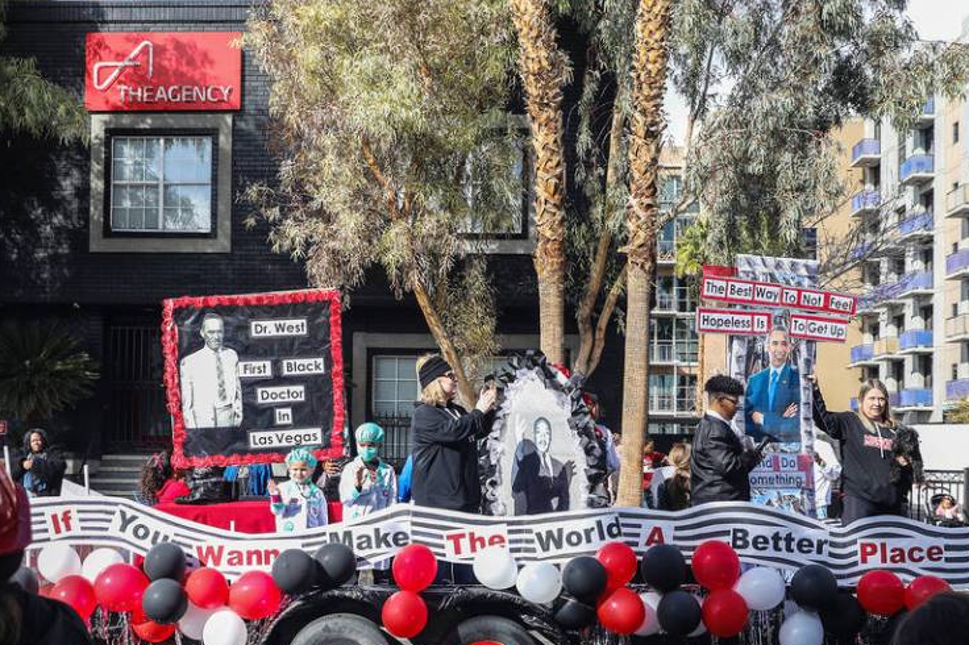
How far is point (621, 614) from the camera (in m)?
6.781
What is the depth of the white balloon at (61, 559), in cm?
718.0
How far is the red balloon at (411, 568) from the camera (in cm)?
693.0
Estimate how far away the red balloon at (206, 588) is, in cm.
699.0
